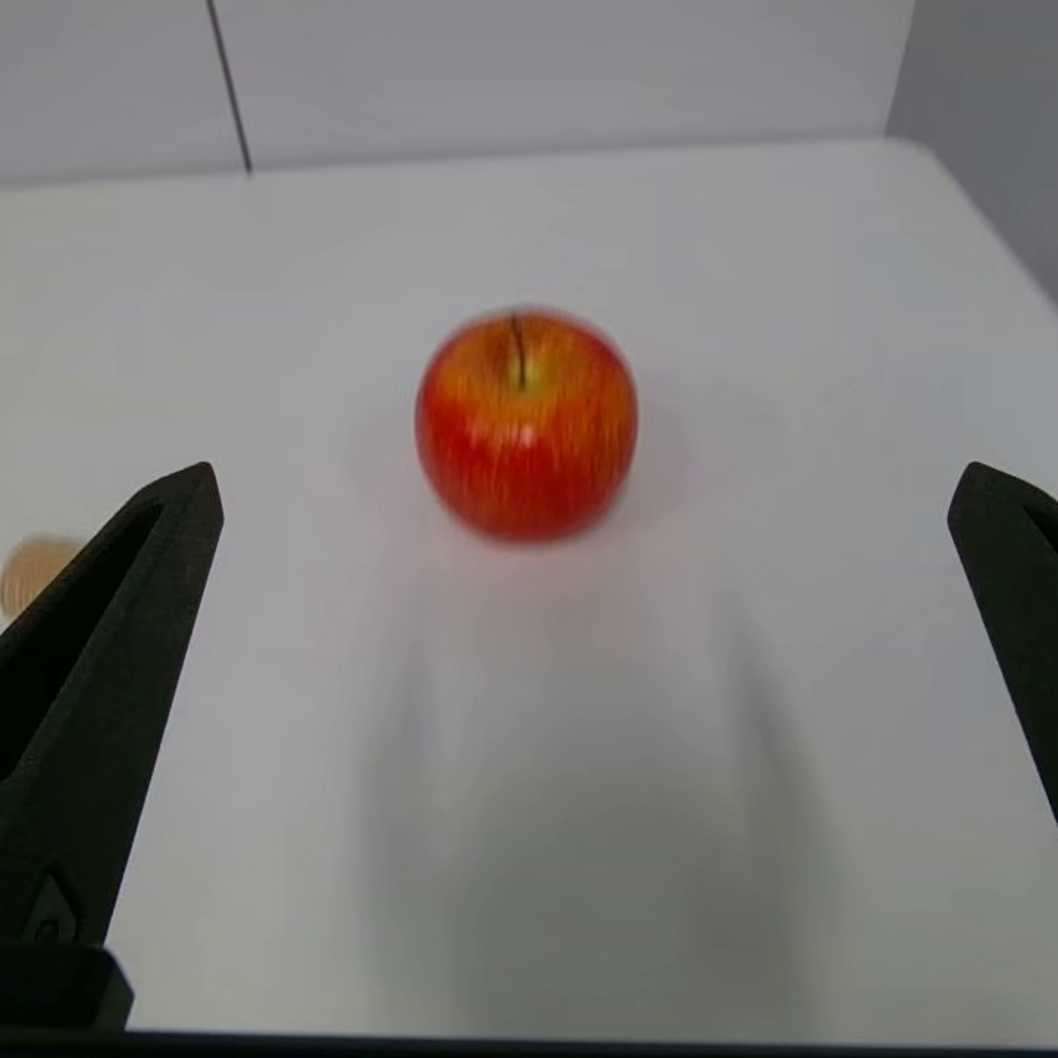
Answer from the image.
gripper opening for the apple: 76 millimeters
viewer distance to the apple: 311 millimeters
